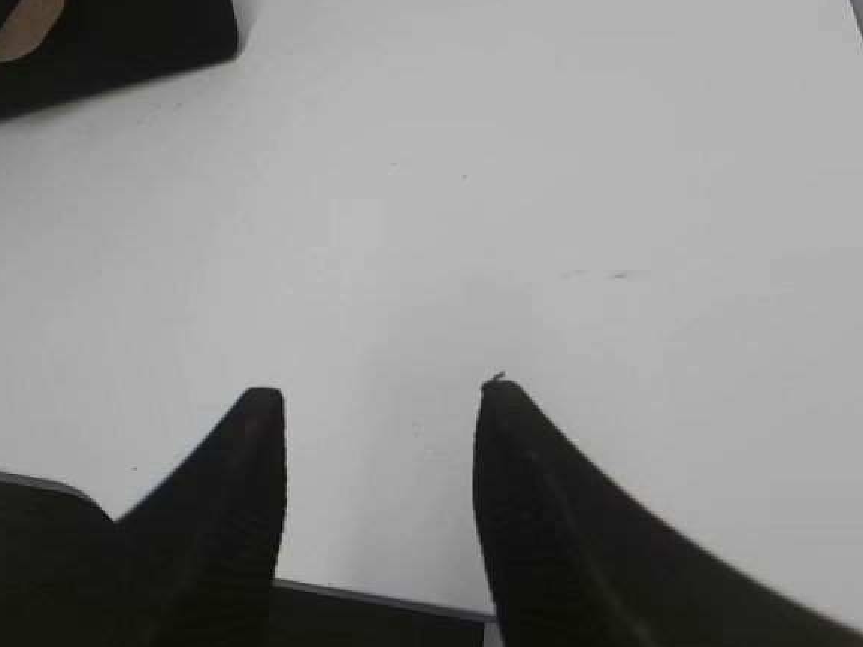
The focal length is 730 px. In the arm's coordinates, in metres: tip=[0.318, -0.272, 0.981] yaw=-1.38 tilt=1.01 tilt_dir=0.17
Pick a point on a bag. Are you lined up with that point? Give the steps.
Bag: at (136, 20)
Spot straight below the gripper: (358, 640)
Error right in the picture ≈ -0.132 m
Error up in the picture ≈ 0.323 m
Picture right, in the arm's axes = (cos(yaw), sin(yaw)) = (cos(-1.38), sin(-1.38)) = (0.190, -0.982)
Picture up, in the arm's axes = (-sin(yaw), cos(yaw)) = (0.982, 0.190)
Move = error right × picture right + error up × picture up = -0.132 × (0.190, -0.982) + 0.323 × (0.982, 0.190) = (0.292, 0.191) m
Target = tip + move = (0.318, -0.272) + (0.292, 0.191) = (0.610, -0.081) m
Distance to move = √(0.292² + 0.191²) = 0.349 m
Lined up (within 0.02 m)? 0.349 ≥ 0.02, so no
